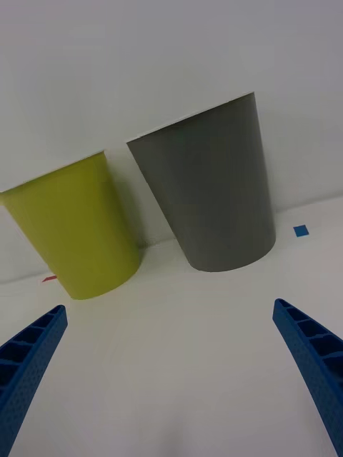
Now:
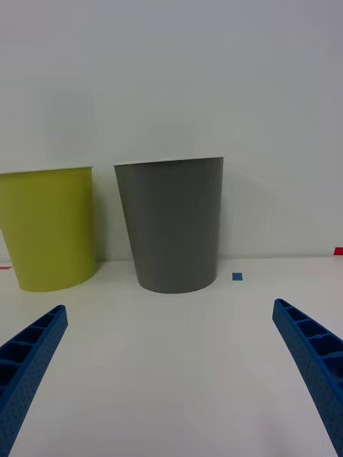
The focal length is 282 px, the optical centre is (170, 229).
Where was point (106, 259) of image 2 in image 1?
[149, 243]
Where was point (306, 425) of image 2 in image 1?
out of view
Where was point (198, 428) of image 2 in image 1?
out of view
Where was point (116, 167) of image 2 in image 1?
[129, 144]
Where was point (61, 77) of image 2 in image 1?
[40, 57]
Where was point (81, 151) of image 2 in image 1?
[89, 136]
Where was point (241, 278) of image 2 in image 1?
[306, 232]
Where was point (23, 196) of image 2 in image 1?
[41, 205]
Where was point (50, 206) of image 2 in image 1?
[71, 207]
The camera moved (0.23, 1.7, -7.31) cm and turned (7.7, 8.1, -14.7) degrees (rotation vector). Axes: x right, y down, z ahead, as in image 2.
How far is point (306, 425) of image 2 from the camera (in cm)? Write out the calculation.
Match in image 1: out of view, so can't triangulate
Estimated depth ≈ 23.5 cm
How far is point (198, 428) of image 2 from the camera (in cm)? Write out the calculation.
Match in image 1: out of view, so can't triangulate
Estimated depth ≈ 23.8 cm
